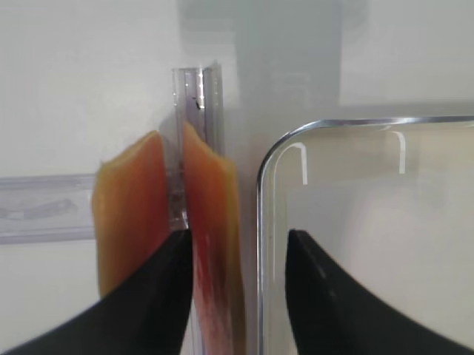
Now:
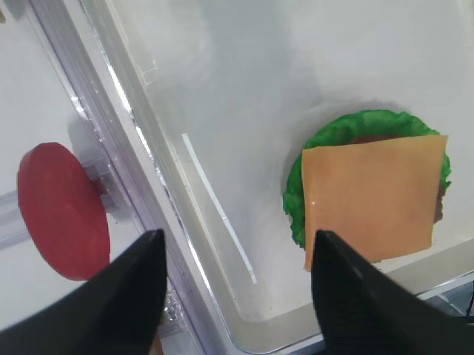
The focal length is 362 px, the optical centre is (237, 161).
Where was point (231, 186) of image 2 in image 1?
out of view
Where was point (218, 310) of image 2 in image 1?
out of view
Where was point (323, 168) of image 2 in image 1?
out of view
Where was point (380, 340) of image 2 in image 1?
on the gripper
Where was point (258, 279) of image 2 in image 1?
out of view
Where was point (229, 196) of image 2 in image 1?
out of view
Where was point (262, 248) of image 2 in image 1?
out of view
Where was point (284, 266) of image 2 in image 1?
out of view
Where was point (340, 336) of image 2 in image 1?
on the gripper
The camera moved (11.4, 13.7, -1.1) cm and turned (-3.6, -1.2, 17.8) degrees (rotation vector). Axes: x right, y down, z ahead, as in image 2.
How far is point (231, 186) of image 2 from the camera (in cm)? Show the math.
Match in image 1: out of view, so can't triangulate
Depth by eye ≈ 26.4 cm
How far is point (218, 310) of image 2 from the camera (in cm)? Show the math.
Match in image 1: out of view, so can't triangulate
Depth by eye ≈ 29.5 cm
